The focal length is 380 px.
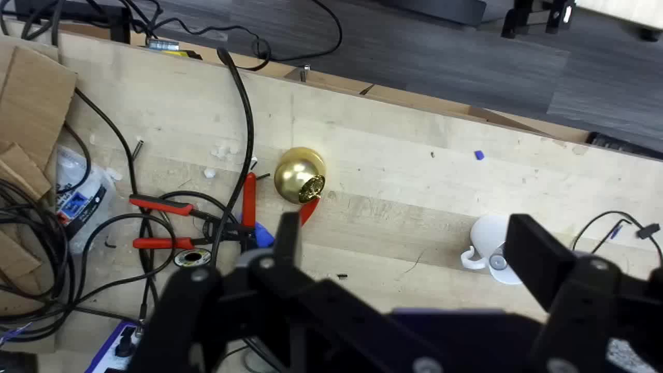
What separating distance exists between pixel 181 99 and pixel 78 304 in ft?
1.207

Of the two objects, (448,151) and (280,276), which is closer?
(280,276)

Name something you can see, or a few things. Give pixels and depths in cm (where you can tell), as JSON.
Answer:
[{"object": "silver-grey cylindrical marker", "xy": [498, 261]}, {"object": "white handled mug", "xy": [487, 233], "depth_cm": 54.2}]

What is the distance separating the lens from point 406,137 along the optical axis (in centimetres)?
52.5

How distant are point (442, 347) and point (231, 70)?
470 mm

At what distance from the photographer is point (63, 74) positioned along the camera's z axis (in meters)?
0.461

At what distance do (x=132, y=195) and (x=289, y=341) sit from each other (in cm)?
50.8

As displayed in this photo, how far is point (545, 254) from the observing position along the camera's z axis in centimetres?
13.1

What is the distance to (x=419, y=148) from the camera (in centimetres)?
53.1

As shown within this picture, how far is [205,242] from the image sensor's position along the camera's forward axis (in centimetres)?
55.5

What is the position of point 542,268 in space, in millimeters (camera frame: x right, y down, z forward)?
(73, 28, 133)

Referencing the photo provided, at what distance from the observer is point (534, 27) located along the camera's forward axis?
121.6 centimetres

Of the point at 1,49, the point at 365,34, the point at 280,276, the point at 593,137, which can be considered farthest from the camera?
the point at 593,137

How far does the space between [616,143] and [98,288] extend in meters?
1.745

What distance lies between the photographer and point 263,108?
0.507m

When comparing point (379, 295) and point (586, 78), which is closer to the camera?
point (379, 295)

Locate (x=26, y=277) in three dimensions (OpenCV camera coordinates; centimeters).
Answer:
(-44.2, 13.0, 54.7)

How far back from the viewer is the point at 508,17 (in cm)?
121.7
